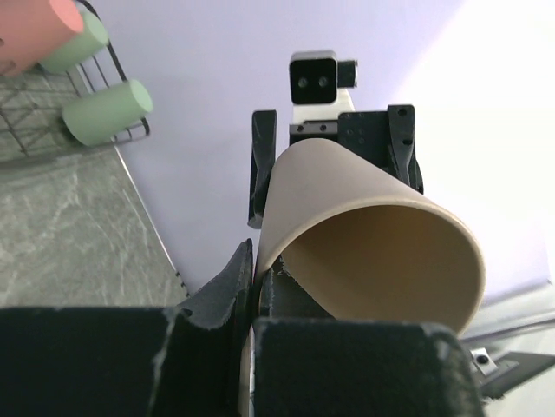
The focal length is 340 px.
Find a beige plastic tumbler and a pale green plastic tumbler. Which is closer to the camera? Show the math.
Beige plastic tumbler: at (376, 252), depth ≈ 18.6 cm
Pale green plastic tumbler: at (97, 116), depth ≈ 56.5 cm
Comparison: 18.6 < 56.5
Answer: beige plastic tumbler
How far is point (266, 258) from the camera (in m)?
0.11
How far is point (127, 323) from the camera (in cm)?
3.3
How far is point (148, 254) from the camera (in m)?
0.72
